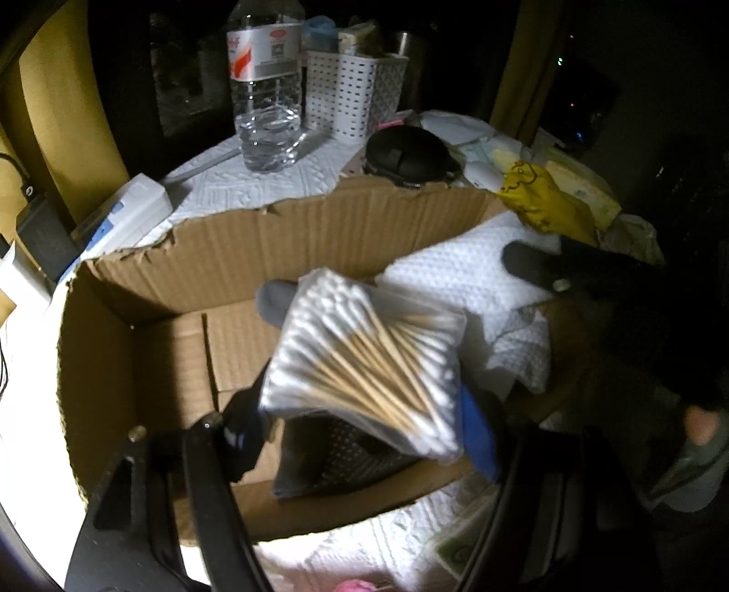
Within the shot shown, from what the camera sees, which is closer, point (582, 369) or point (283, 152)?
point (582, 369)

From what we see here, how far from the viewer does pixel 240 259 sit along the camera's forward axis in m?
0.14

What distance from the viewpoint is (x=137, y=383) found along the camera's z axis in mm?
122

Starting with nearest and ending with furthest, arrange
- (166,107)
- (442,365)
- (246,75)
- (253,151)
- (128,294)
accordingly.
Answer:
1. (442,365)
2. (128,294)
3. (246,75)
4. (253,151)
5. (166,107)

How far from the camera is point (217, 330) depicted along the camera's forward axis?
0.500 ft

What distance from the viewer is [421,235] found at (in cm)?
17.4

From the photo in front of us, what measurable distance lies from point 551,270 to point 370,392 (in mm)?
97

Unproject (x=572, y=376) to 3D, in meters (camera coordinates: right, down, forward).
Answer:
(0.112, 0.044, 0.113)

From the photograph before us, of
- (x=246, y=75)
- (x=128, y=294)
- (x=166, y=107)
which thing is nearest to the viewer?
(x=128, y=294)

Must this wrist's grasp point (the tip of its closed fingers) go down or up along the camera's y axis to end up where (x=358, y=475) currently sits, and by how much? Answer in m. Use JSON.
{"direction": "down", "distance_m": 0.035}

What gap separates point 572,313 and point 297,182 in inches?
9.84

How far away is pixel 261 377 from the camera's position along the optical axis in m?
0.09

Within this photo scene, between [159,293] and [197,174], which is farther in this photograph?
[197,174]

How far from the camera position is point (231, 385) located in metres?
0.14

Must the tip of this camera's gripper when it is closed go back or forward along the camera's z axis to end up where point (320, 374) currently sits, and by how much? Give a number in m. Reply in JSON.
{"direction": "back", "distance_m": 0.039}

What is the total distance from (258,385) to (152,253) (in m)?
0.09

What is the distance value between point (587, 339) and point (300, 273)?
0.17m

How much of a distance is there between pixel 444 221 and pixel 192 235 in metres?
0.15

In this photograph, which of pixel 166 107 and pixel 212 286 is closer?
pixel 212 286

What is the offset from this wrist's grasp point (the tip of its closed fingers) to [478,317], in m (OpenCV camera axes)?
(0.062, -0.022, 0.008)

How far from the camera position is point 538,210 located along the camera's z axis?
0.723ft

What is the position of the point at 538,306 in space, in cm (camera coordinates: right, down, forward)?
(10.6, 0.7, 14.5)

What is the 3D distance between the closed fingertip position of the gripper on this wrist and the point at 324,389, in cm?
4.3

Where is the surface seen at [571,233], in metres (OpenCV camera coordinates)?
(0.207, -0.059, 0.216)

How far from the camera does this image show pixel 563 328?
13.2 centimetres

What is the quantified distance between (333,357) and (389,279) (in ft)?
0.20

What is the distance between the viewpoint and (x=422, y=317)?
11.6 cm
